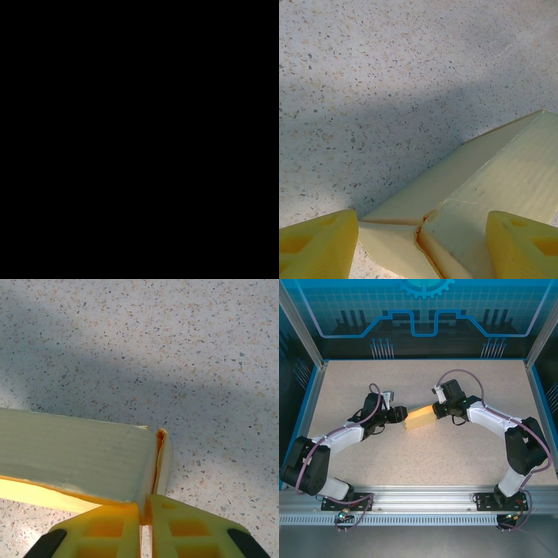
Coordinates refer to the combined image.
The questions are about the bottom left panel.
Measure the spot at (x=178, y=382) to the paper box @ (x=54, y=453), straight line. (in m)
About 0.145 m.
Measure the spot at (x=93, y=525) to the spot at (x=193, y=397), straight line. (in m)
About 0.157 m.
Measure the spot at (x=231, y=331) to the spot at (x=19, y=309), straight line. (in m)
About 0.232 m.
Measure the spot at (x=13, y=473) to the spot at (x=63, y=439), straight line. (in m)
About 0.022 m.
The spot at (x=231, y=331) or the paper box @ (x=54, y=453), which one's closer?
The paper box @ (x=54, y=453).
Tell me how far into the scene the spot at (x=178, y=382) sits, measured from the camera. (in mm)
About 209 mm.
